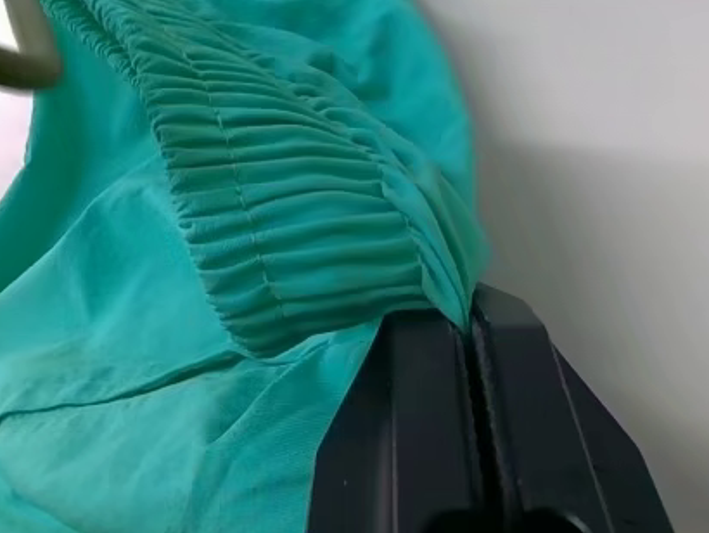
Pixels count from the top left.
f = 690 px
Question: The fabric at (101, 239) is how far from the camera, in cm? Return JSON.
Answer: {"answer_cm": 17.8}

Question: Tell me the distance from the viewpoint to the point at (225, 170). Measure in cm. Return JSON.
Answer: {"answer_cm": 9.6}

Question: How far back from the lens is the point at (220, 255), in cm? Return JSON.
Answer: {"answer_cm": 9.3}

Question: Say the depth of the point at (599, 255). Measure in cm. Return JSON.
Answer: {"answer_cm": 14.4}

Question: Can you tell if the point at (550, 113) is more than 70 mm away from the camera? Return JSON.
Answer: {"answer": true}

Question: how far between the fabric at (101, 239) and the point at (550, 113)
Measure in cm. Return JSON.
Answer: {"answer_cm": 12.0}

